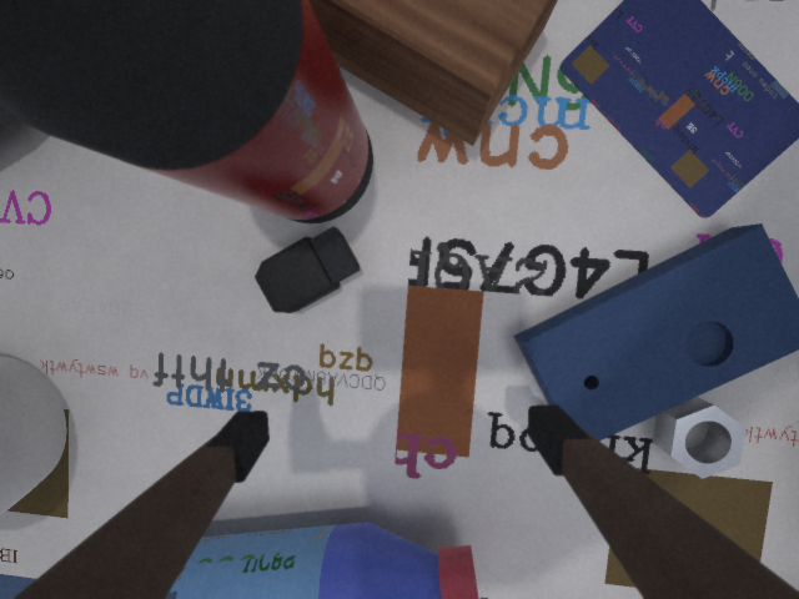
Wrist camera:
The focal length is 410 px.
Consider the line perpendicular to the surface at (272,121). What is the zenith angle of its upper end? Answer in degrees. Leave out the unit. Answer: 89
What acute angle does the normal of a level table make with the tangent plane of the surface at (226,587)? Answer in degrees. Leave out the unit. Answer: 36
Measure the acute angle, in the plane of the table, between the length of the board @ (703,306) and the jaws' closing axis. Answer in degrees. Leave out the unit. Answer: 27
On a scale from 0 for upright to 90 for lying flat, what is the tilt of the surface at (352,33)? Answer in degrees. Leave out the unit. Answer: 0
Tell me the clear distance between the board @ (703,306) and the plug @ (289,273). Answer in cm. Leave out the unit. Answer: 7
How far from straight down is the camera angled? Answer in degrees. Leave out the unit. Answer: 6
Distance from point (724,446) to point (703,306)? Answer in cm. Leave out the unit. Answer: 6
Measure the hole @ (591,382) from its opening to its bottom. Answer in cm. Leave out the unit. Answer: 1
